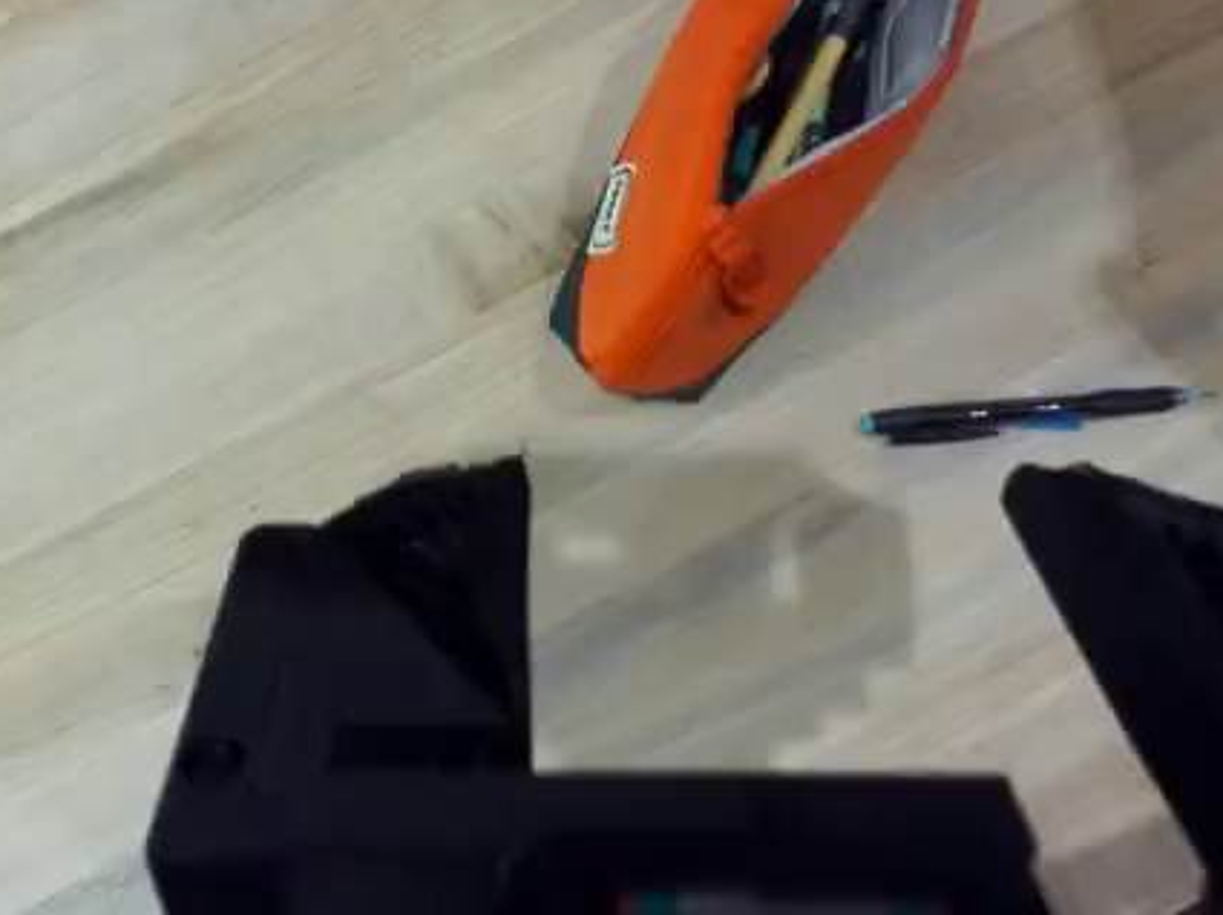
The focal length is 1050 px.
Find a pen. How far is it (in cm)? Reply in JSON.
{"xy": [1031, 412], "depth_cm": 44.9}
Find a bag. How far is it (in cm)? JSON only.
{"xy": [726, 168], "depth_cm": 41.2}
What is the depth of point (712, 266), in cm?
38.4
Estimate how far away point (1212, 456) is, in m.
0.45
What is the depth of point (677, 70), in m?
0.42
